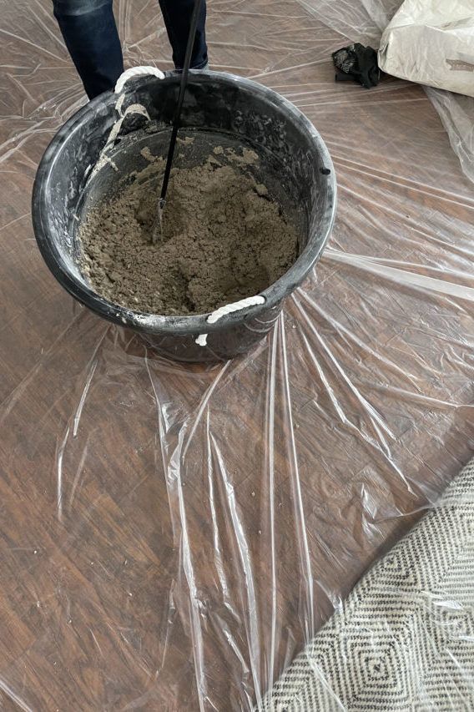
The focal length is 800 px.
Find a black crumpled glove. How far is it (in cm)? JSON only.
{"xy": [357, 65], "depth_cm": 196.0}
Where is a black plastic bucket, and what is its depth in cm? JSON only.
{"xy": [213, 124], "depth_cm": 154.5}
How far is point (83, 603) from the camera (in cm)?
143.0
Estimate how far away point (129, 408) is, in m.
1.58
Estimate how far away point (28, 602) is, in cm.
143.3
